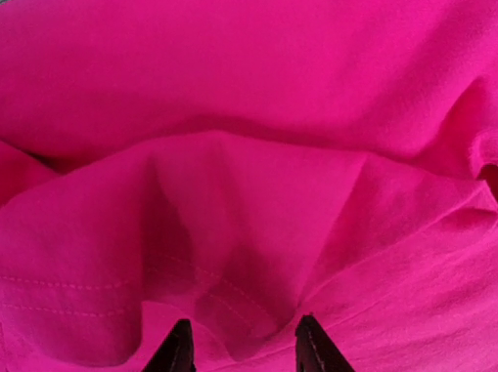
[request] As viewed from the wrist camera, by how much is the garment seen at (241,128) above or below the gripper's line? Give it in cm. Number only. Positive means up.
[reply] +5.6
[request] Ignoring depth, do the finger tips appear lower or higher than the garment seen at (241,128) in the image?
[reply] lower
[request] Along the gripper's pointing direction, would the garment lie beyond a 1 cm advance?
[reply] yes
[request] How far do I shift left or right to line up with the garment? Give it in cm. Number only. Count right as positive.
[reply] -0.2
